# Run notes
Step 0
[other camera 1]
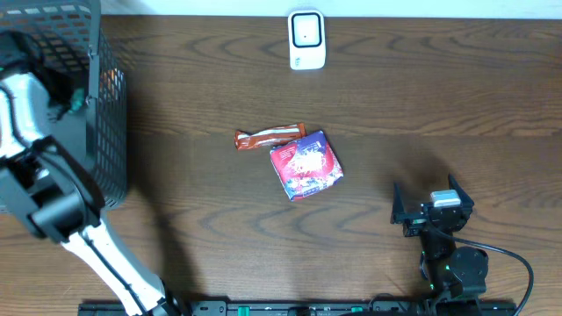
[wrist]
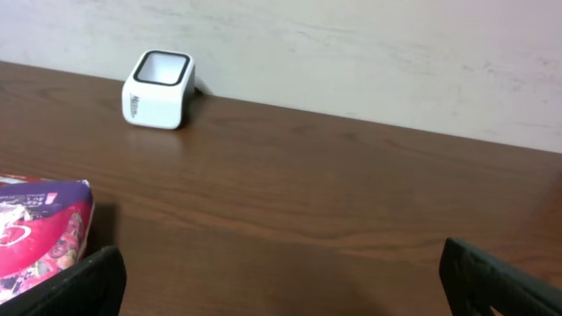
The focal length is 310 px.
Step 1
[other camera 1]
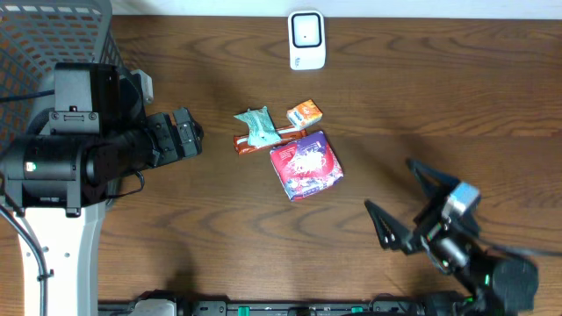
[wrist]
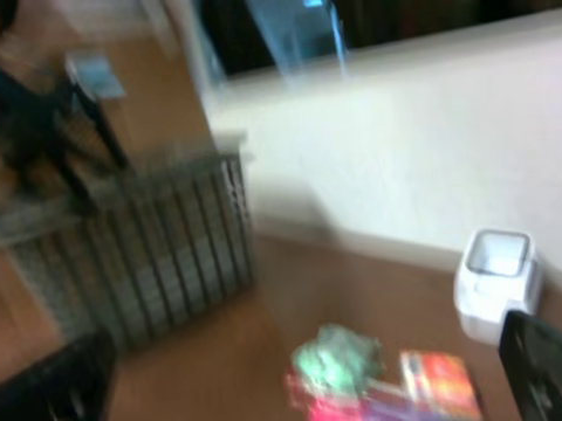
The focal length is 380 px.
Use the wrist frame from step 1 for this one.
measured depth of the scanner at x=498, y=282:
0.491 m
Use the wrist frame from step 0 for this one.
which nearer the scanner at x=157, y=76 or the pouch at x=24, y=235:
The pouch
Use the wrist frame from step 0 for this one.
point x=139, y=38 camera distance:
0.568 m
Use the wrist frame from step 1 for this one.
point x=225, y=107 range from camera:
1.030 m
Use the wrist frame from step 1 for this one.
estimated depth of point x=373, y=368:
0.479 m
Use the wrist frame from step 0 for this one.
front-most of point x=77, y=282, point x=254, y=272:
Point x=77, y=282
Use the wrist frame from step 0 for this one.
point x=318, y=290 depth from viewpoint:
0.279 m
